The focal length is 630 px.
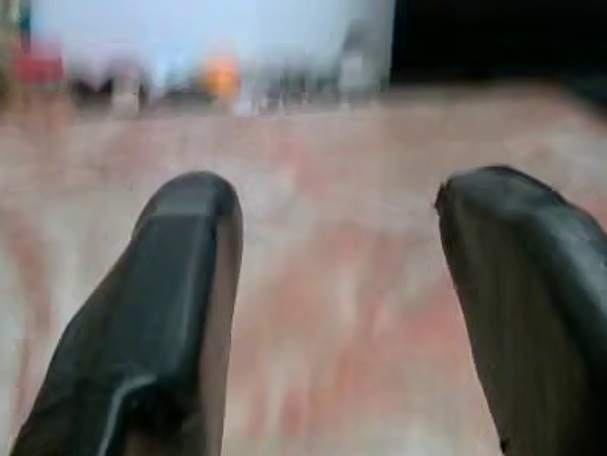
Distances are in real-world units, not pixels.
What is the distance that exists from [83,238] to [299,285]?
0.19 meters

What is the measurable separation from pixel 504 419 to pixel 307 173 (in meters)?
0.56

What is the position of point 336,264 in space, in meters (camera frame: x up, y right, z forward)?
(-0.027, 0.024, 0.456)

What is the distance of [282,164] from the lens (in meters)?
0.66

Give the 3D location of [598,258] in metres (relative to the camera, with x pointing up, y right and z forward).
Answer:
(-0.003, 0.032, 0.069)

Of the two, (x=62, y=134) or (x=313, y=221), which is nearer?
(x=313, y=221)

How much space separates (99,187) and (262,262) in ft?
0.76

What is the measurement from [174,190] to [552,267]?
5.0cm

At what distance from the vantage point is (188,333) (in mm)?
62

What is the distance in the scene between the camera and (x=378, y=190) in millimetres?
584

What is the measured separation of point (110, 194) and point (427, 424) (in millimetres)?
389

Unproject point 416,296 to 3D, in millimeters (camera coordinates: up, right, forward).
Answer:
(-45, 74, 417)

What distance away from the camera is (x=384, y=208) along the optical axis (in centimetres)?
54.7

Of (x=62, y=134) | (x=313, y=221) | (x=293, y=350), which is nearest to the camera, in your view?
(x=293, y=350)

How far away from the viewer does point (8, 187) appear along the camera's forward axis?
604 millimetres

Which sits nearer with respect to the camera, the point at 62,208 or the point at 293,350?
the point at 293,350

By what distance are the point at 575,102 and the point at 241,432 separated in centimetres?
79.3

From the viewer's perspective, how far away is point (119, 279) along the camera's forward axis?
0.07m

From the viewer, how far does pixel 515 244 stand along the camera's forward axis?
0.250 feet

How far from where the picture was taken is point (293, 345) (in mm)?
367

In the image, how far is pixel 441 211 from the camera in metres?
0.11

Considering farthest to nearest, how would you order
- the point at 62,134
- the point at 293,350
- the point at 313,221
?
the point at 62,134
the point at 313,221
the point at 293,350

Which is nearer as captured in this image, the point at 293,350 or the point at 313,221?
the point at 293,350
